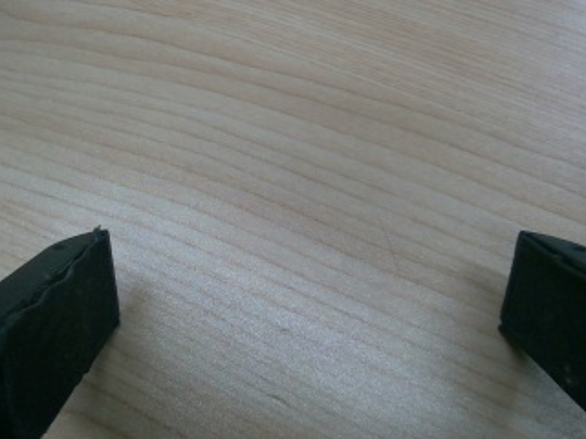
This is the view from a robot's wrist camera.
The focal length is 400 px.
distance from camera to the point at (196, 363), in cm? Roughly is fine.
9 centimetres

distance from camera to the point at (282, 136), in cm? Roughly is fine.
12 centimetres

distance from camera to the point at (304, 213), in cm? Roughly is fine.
11 centimetres

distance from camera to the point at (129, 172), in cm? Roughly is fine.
11 centimetres

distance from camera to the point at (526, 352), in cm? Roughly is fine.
9 centimetres

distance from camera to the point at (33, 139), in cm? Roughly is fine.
12 centimetres

